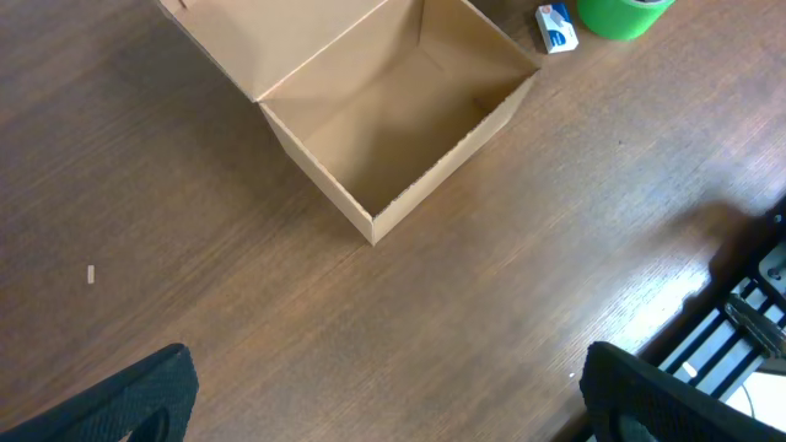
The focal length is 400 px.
(1) Report the box @ column 560, row 38's offset above or below the gripper's aim line in the gripper's own frame.
A. 0.061 m up B. 0.061 m down
Solution: A. 0.061 m up
(2) Along the approach direction, how far is the box @ column 560, row 38 past the fingertips?
A. 0.663 m B. 0.405 m
Solution: B. 0.405 m
(3) Tell me the sideways offset of the box @ column 560, row 38 relative to the end effector.
A. 0.181 m to the left B. 0.181 m to the right
Solution: B. 0.181 m to the right
